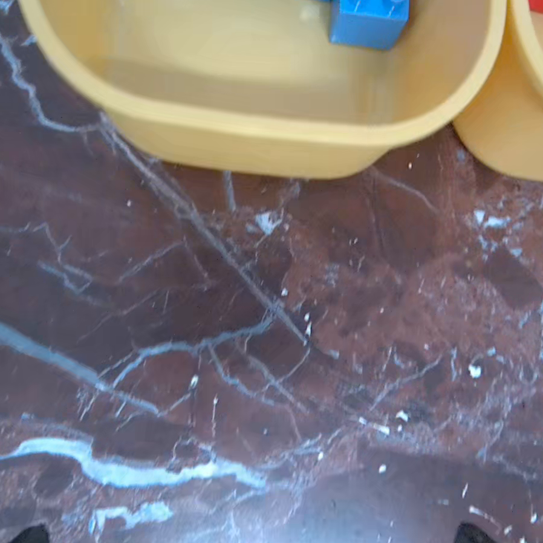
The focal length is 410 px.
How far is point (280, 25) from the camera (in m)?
0.199
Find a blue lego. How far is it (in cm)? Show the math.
Location: (369, 1)
Edges: (332, 0), (409, 4)
Span in pixels = sqrt((409 - 332)**2 + (4 - 0)**2) = 77 px
Real span ~ 3.5 cm
Distance from the camera = focal length * real span / span in pixels = 410 * 3.5 / 77 = 18.6 cm
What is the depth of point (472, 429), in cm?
20.1
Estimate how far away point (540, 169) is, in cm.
18.4
